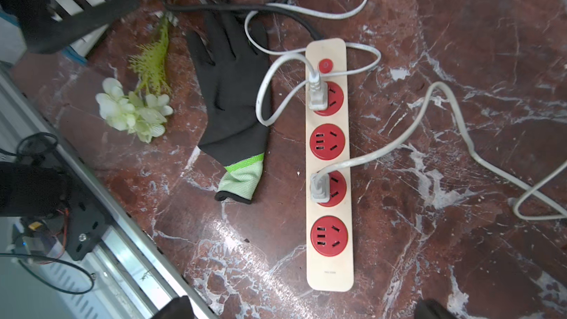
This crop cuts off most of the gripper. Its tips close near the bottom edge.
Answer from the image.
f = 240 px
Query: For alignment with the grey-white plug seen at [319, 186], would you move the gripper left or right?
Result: right
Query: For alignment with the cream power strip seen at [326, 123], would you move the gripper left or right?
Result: right
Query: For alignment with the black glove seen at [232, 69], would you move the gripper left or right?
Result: left
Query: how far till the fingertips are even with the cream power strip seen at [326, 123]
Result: roughly 18.3 cm
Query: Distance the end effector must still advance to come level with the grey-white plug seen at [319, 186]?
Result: roughly 12.4 cm
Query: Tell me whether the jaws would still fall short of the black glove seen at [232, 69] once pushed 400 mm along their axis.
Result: no
